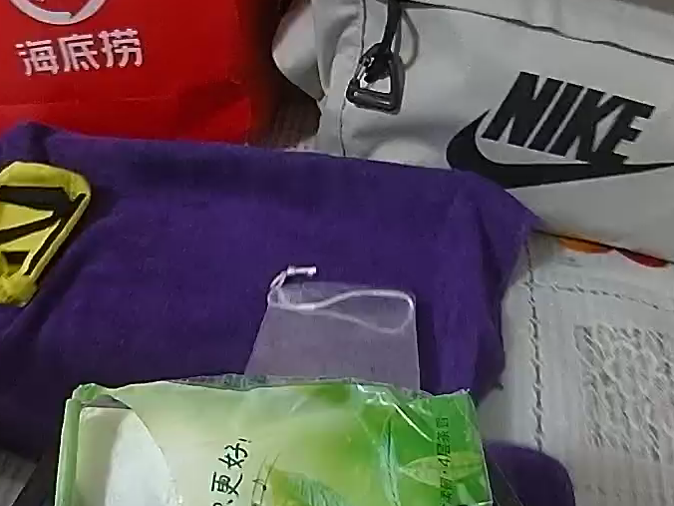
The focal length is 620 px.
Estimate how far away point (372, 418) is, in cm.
9.9
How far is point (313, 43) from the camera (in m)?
0.36
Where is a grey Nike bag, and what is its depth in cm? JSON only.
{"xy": [554, 76], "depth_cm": 28.8}
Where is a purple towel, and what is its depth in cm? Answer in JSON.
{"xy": [177, 265], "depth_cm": 35.2}
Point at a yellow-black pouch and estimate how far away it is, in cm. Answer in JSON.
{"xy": [18, 230], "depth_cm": 35.9}
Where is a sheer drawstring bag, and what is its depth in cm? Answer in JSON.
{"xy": [337, 335], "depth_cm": 29.9}
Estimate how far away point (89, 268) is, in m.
0.35
